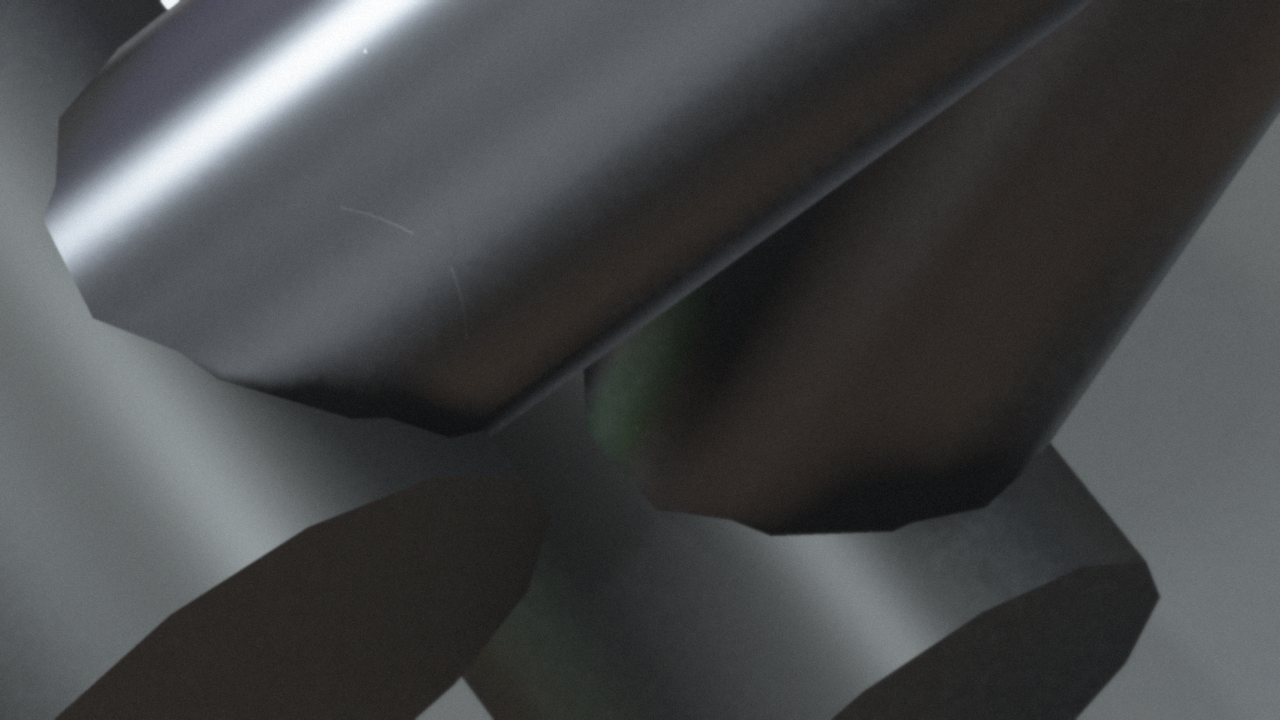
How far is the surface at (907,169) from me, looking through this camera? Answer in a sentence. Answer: From the lens, the surface at (907,169) is about 709 mm away.
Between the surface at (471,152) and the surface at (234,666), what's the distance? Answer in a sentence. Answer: The straight-line distance between the surface at (471,152) and the surface at (234,666) is 81 mm.
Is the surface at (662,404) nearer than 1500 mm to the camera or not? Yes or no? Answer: Yes
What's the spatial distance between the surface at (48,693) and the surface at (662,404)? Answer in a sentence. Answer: The Euclidean distance from the surface at (48,693) to the surface at (662,404) measures 118 mm.
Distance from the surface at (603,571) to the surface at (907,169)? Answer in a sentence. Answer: The Euclidean distance from the surface at (907,169) to the surface at (603,571) measures 92 mm.
